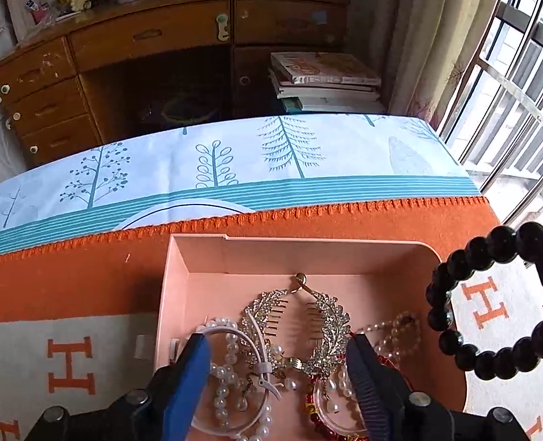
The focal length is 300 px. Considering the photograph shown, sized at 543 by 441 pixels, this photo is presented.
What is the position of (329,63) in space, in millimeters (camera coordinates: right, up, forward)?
(147, 415, 692)

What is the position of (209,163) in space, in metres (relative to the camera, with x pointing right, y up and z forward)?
(-0.061, 0.057, 0.285)

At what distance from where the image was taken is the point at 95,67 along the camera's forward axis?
721mm

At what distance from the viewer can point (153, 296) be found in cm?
19.9

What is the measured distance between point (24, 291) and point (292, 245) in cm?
23.8

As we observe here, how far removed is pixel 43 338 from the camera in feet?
0.556

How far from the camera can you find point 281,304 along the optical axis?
19.8cm

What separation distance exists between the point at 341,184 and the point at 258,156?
85 millimetres

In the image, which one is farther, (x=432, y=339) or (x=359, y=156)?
(x=359, y=156)

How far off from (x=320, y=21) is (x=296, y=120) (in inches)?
25.83

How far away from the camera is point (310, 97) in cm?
67.7

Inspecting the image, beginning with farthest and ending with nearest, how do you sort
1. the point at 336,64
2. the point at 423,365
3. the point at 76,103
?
the point at 76,103, the point at 336,64, the point at 423,365

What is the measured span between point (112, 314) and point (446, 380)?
0.771ft

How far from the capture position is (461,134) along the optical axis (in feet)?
2.534

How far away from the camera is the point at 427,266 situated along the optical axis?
7.14 inches

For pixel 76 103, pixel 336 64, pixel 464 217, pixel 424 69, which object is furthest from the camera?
pixel 76 103

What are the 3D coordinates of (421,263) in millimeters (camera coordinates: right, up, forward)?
(104, -27, 186)

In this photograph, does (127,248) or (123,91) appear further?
(123,91)

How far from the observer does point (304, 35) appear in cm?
78.5

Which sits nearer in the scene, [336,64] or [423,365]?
[423,365]

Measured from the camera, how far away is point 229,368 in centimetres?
15.9

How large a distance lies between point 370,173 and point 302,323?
174 mm

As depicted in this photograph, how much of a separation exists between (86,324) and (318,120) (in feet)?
1.046
